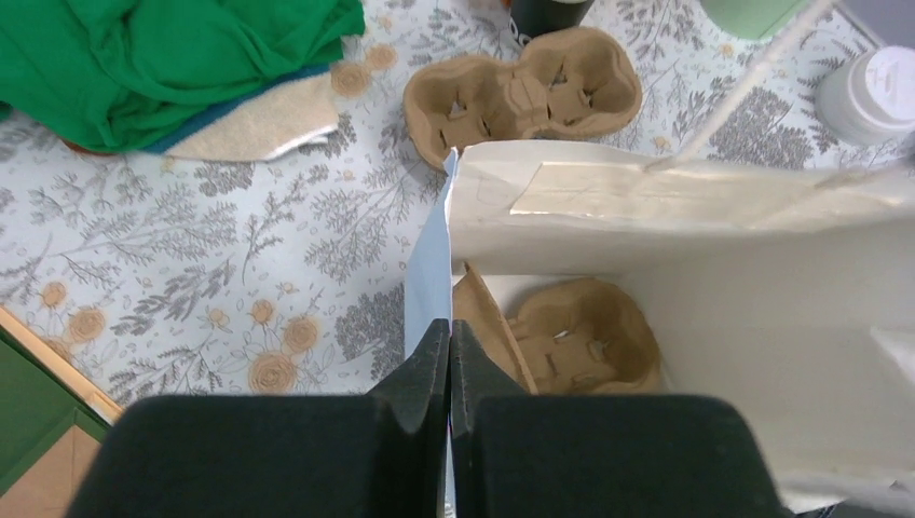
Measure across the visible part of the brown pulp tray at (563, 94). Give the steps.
Actual size ≈ 21.5 cm
Opposite edges: (407, 119), (634, 71)
Apparent size = √((634 - 407)² + (119 - 71)²) = 232 px
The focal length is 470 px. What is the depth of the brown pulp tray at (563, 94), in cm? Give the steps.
Depth = focal length × actual size / apparent size = 470 × 21.5 / 232 = 43.6 cm
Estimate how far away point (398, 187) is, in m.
0.439
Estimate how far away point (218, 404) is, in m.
0.034
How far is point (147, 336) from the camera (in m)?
0.389
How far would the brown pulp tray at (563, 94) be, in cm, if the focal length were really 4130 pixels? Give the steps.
Depth = focal length × actual size / apparent size = 4130 × 21.5 / 232 = 382.7 cm
